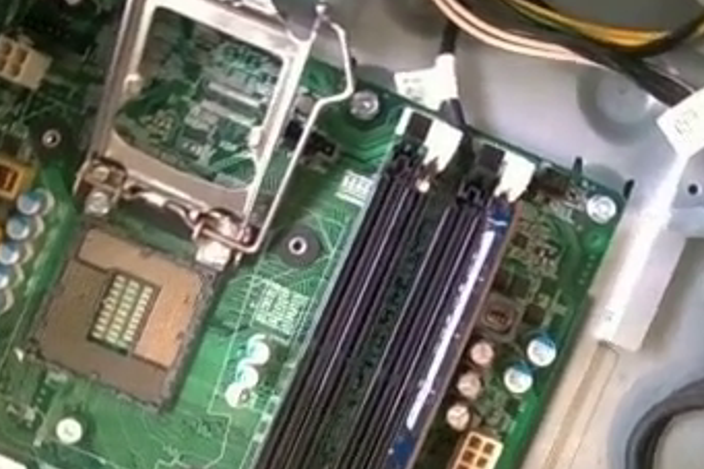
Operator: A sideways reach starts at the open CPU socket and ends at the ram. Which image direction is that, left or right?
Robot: right
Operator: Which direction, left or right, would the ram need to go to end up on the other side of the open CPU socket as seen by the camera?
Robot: left
